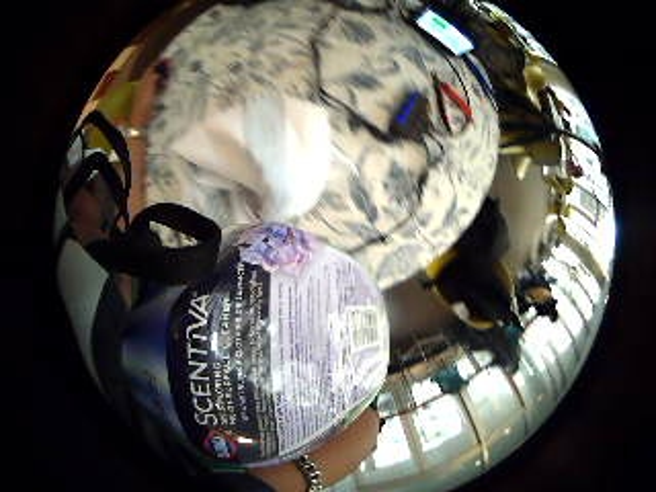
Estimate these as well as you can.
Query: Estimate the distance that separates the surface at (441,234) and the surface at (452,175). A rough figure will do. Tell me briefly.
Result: Estimated: 13 cm.
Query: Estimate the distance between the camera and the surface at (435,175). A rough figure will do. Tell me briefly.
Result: Looks like 24 cm.
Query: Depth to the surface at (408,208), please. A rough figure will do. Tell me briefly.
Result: Somewhere near 26 cm.
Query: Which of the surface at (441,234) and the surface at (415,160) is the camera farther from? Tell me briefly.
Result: Probably the surface at (441,234).
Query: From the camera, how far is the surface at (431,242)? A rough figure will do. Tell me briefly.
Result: Around 30 cm.
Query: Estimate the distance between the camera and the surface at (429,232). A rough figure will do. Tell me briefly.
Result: It's about 29 cm away.
